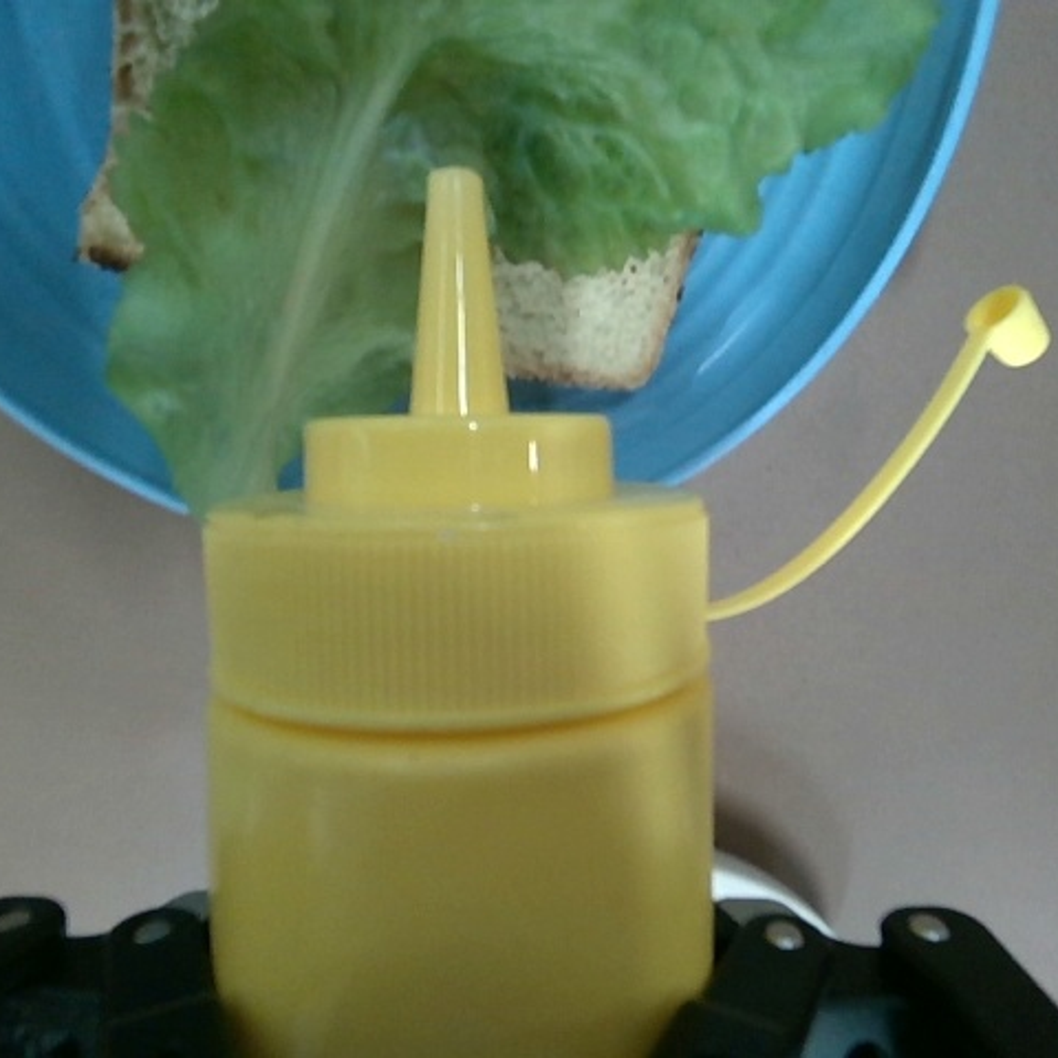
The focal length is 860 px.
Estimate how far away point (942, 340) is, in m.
0.19
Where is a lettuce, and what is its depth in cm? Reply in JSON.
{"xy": [620, 126], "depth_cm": 13.7}
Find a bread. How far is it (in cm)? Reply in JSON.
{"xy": [589, 331], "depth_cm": 16.8}
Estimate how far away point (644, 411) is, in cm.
18.0
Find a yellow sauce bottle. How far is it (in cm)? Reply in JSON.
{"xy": [461, 655], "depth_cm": 7.7}
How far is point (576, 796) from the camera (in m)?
0.08
